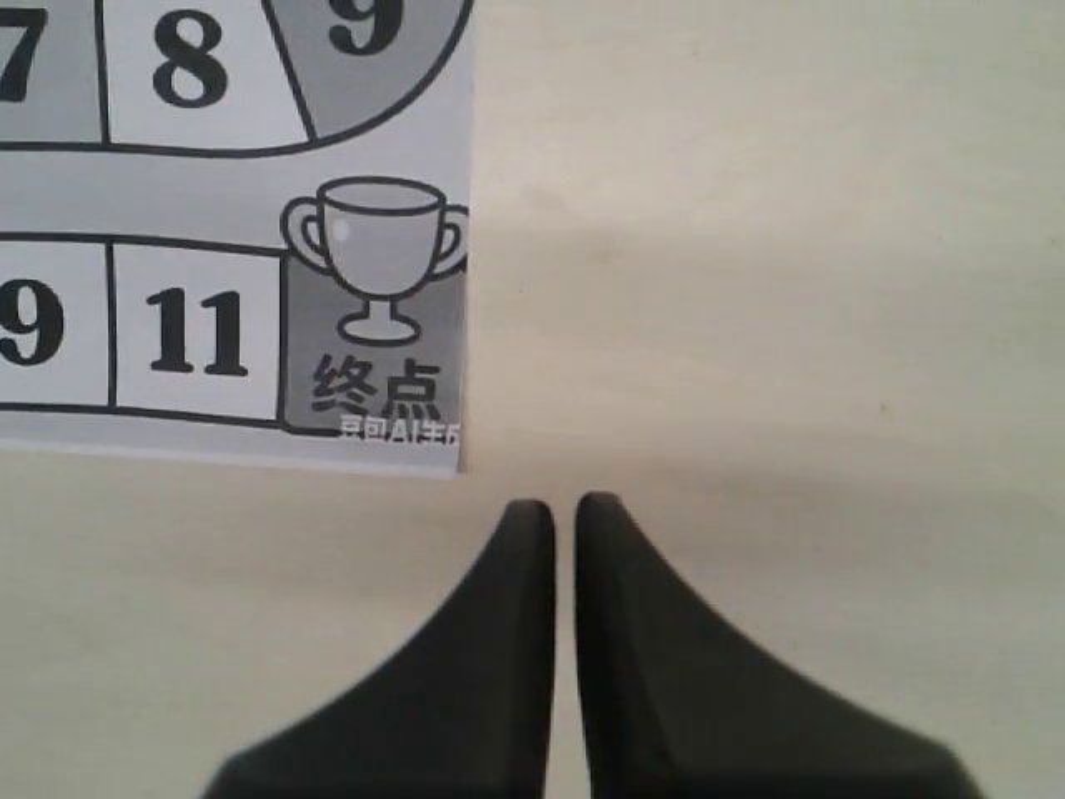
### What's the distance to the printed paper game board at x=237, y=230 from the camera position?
Approximately 21.5 centimetres.

